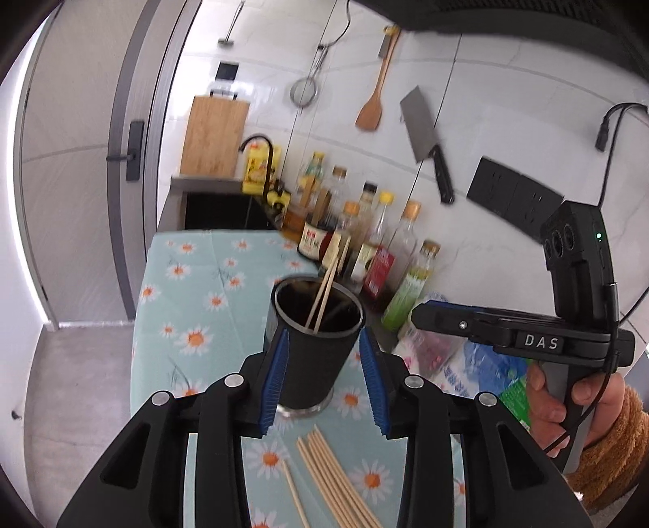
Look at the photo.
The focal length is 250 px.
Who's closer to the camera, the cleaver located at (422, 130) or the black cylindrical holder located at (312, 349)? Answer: the black cylindrical holder
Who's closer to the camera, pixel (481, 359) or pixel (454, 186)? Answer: pixel (481, 359)
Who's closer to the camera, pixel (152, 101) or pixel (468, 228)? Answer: pixel (468, 228)
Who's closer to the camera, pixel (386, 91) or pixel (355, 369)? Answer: pixel (355, 369)
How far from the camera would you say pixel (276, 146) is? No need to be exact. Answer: approx. 1035 mm
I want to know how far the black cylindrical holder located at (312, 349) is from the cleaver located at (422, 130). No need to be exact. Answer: approx. 491 mm
